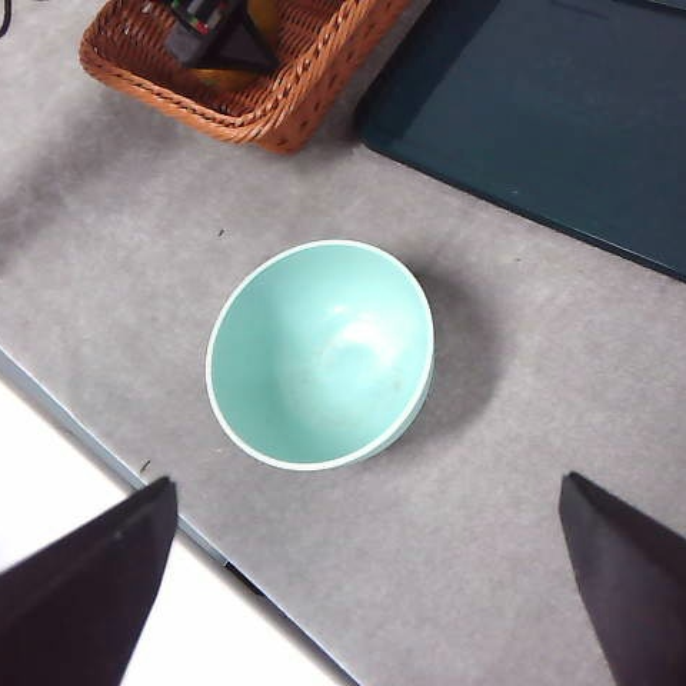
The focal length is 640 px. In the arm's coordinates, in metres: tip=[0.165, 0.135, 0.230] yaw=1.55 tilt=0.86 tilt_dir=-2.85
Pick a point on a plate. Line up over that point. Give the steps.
Plate: pixel (600, 129)
Going straight down, the gripper lands at: (519, 584)
Error right in the picture: about 0.070 m
Error up in the picture: about 0.244 m
Picture right, in the arm's axes = (cos(yaw), sin(yaw)) = (cos(1.55), sin(1.55)) = (0.021, 1.000)
Picture up, in the arm's axes = (-sin(yaw), cos(yaw)) = (-1.000, 0.021)
Move = error right * picture right + error up * picture up = 0.070 * (0.021, 1.000) + 0.244 * (-1.000, 0.021) = (-0.243, 0.075) m
Goal = tip + move = (0.165, 0.135) + (-0.243, 0.075) = (-0.078, 0.210) m
Length of the move = sqrt((-0.243)^2 + 0.075^2) = 0.254 m
Lined up before moving (within 0.02 m)? 0.254 >= 0.02, so no
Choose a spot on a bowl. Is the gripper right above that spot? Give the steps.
Bowl: pixel (322, 350)
Going straight down, the gripper lands at: (519, 584)
Error right in the picture: about -0.100 m
Error up in the picture: about 0.129 m
Picture right, in the arm's axes = (cos(yaw), sin(yaw)) = (cos(1.55), sin(1.55)) = (0.021, 1.000)
Picture up, in the arm's axes = (-sin(yaw), cos(yaw)) = (-1.000, 0.021)
Move = error right * picture right + error up * picture up = -0.100 * (0.021, 1.000) + 0.129 * (-1.000, 0.021) = (-0.131, -0.097) m
Goal = tip + move = (0.165, 0.135) + (-0.131, -0.097) = (0.034, 0.038) m
Length of the move = sqrt((-0.131)^2 + (-0.097)^2) = 0.163 m
Lined up (within 0.02 m)? 0.163 >= 0.02, so no
